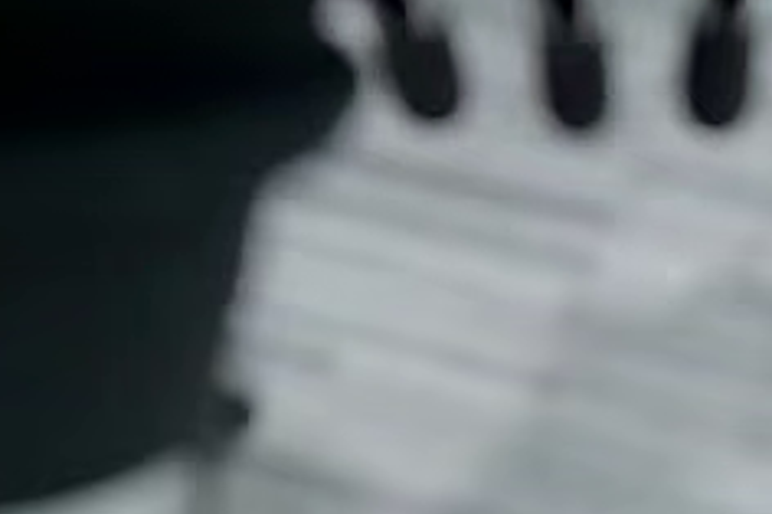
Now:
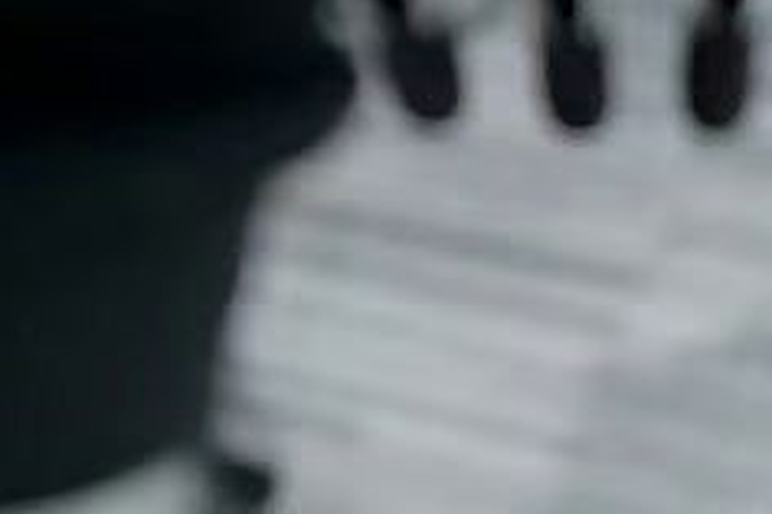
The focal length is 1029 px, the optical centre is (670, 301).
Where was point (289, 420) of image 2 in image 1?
[268, 352]
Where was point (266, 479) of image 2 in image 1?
[245, 408]
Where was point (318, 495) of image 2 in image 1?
[295, 424]
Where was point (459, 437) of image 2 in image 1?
[433, 366]
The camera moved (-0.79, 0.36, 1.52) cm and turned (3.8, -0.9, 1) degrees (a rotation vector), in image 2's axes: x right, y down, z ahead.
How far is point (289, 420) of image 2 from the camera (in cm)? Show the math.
In image 1: (268, 352)
Lens distortion: small
Without the rotation = (268, 352) rotated by (-3.8, 0.9, -1) degrees = (286, 427)
Shift in y = 427 − 420 = 7 px, too small to triangulate
Depth ≈ 66.0 cm
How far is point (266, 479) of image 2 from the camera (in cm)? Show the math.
In image 1: (245, 408)
Lens distortion: small
Without the rotation = (245, 408) rotated by (-3.8, 0.9, -1) degrees = (262, 484)
Shift in y = 484 − 479 = 5 px, too small to triangulate
Depth ≈ 62.7 cm
